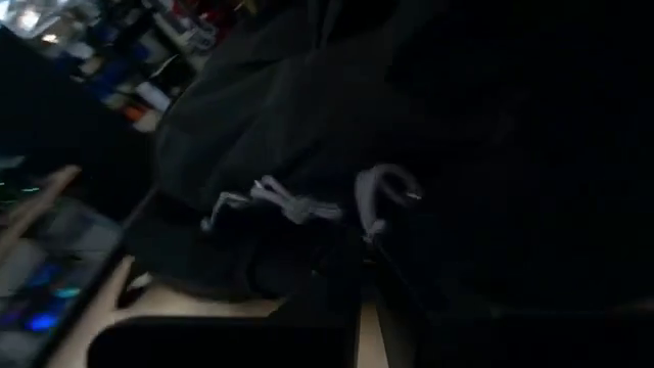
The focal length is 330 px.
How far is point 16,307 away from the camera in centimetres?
199.8

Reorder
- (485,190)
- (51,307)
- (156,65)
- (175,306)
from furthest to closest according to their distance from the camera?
(156,65), (51,307), (175,306), (485,190)

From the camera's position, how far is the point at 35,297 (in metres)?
2.03

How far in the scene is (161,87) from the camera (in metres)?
3.38

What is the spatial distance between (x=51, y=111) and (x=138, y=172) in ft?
2.85

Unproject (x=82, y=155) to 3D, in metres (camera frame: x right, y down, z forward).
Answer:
(-2.296, -0.298, 3.041)

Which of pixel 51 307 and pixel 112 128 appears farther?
pixel 112 128

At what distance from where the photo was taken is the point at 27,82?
274.3cm

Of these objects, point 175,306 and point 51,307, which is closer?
point 175,306

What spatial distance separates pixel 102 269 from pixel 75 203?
2.63 meters

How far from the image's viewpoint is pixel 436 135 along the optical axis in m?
0.17

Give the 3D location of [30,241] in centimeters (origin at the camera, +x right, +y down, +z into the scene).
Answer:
(-203.1, 36.5, 221.9)

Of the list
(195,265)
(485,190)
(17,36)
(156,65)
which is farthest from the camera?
(156,65)

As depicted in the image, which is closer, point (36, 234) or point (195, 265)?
point (195, 265)

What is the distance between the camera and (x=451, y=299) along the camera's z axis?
6.1cm

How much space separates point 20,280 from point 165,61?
234.4 cm

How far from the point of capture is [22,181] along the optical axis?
7.376ft

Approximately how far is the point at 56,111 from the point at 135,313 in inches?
135.83

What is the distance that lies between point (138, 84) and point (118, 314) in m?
3.72

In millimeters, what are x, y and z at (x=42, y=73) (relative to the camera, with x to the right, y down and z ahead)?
(-2464, -986, 2809)

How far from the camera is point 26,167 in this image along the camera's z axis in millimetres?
2316

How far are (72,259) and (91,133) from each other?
1423mm

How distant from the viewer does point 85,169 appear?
3.07 metres
